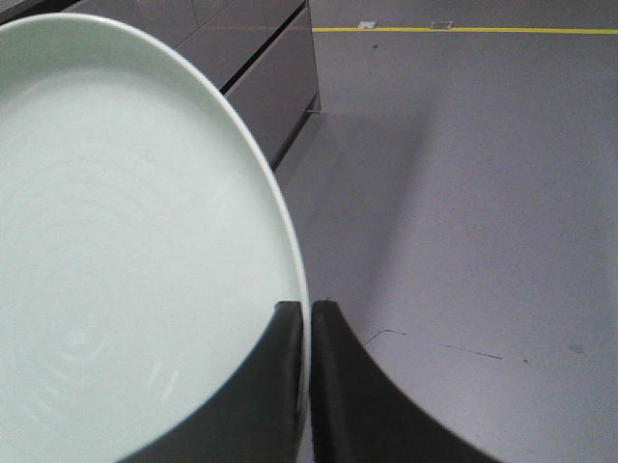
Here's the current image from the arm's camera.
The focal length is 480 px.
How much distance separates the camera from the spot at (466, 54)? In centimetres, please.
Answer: That's 248.9 cm.
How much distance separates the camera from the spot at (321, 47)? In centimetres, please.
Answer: That's 280.4 cm.
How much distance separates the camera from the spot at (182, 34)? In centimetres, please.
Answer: That's 120.6 cm.
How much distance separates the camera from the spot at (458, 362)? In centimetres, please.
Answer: That's 120.3 cm.
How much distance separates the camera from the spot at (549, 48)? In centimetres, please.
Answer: That's 241.3 cm.
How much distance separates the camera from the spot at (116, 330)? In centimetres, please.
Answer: That's 15.8 cm.
